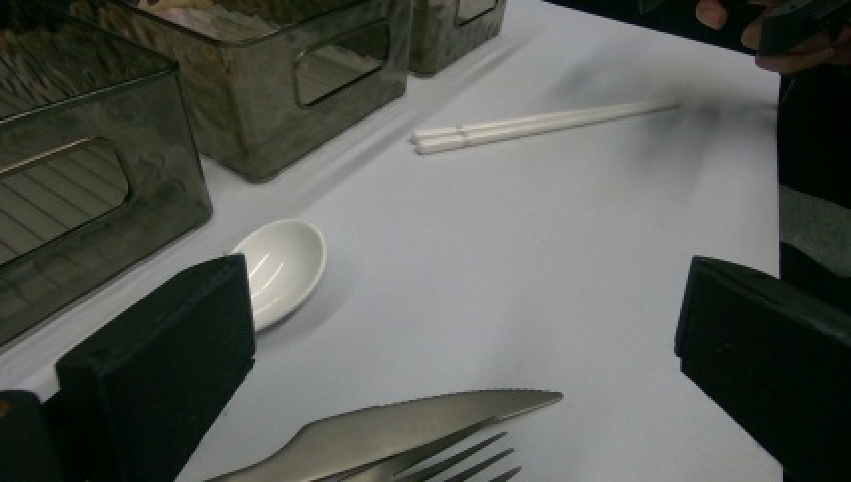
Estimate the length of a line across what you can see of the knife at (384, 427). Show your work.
Physical size ≈ 1.7 cm
Edges: (377, 407), (393, 454)
Size in pixels = sqrt((393 - 377)^2 + (454 - 407)^2) = 50 px
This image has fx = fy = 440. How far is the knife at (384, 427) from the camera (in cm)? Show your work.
Distance from the camera = focal length * physical size / size in pixels = 440 * 1.7 / 50 = 15.0 cm
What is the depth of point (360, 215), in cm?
23.3
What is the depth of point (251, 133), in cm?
22.0
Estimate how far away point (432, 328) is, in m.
0.189
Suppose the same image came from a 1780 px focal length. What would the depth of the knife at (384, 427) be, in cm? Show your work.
Distance from the camera = focal length * physical size / size in pixels = 1780 * 1.7 / 50 = 60.5 cm
